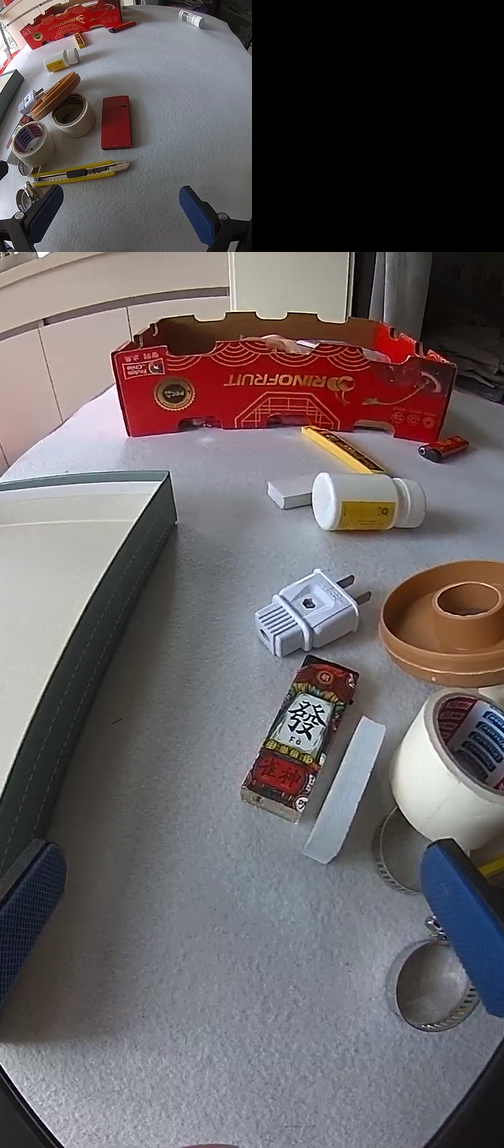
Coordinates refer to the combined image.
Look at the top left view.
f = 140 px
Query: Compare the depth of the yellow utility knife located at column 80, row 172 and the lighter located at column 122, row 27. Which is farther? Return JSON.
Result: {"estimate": "lighter"}
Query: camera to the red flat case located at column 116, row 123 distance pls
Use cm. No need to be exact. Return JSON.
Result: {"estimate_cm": 16}
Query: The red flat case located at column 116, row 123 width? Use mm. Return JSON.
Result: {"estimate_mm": 34}
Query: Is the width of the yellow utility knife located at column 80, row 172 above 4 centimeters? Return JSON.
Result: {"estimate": false}
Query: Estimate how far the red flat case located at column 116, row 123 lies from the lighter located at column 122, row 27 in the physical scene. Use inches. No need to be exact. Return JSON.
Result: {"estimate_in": 11}
